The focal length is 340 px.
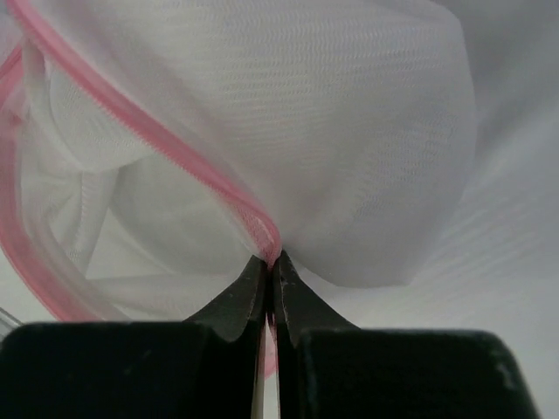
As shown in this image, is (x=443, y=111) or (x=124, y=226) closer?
(x=443, y=111)

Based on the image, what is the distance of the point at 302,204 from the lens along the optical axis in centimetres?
14.8

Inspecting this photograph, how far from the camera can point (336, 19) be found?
11.0 centimetres

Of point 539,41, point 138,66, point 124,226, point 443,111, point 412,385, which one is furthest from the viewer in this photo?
point 124,226

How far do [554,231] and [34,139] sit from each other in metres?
0.24

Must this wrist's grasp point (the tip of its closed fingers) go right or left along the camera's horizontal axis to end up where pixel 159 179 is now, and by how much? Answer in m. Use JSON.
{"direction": "left", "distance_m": 0.055}

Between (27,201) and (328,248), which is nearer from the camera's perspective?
(328,248)

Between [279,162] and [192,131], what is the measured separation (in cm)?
4.1

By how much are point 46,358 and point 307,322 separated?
0.05m

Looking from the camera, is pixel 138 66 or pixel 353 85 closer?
pixel 353 85

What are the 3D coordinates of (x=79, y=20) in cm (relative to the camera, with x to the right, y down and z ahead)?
(-8.2, -7.9, 13.9)

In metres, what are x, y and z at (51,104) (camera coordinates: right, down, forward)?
(-0.111, -0.053, 0.164)

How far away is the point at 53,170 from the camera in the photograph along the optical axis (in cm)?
18.3

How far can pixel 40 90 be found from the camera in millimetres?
163

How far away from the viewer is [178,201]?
16.9cm

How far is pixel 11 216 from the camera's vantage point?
0.20 meters

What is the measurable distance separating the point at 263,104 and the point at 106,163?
91 mm

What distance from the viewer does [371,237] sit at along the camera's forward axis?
14.6 cm

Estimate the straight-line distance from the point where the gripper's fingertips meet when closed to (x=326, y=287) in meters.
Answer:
0.04

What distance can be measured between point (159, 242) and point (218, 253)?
36 millimetres

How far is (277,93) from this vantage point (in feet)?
0.41

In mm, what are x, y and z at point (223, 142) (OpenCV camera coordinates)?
(-24, -29, 143)

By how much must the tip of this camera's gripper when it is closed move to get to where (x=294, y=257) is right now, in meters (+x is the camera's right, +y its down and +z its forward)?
(0.011, 0.001, 0.014)

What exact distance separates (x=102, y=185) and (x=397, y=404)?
182 mm

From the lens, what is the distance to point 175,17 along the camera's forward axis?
0.407ft

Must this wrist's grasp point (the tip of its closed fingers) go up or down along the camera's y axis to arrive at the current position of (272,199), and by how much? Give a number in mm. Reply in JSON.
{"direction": "up", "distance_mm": 26}

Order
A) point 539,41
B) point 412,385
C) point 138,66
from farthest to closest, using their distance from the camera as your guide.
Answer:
point 138,66 → point 539,41 → point 412,385
